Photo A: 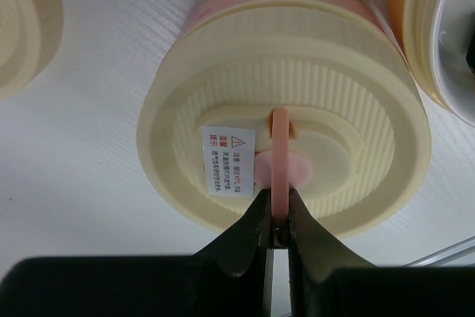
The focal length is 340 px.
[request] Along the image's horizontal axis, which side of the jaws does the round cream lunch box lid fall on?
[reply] right
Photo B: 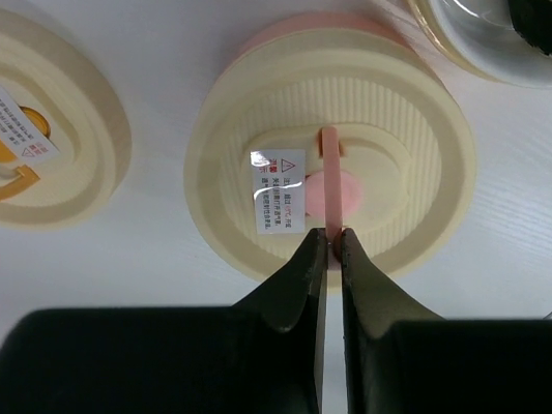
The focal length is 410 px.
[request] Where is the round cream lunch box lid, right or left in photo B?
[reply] left
